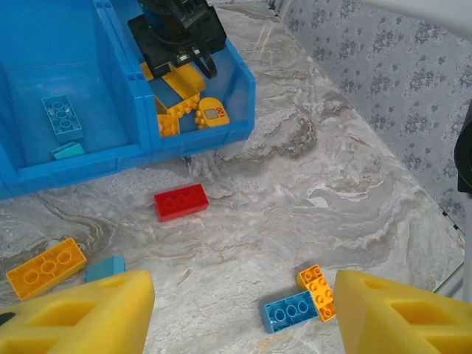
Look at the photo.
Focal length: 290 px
Prompt: If the photo were cut along a vertical line running between the blue brick at 293,311 and the red brick at 181,201, which piece would hold the blue brick at 293,311, the left or right one?
Response: right

Prompt: Would nudging the blue brick at 293,311 leftward in the camera's view give it more room from the red brick at 181,201?
Response: no

Prompt: With a gradient filter shading the upper part of the frame, which of the blue brick at 293,311 or the red brick at 181,201 receives heavier shading?
Response: the red brick

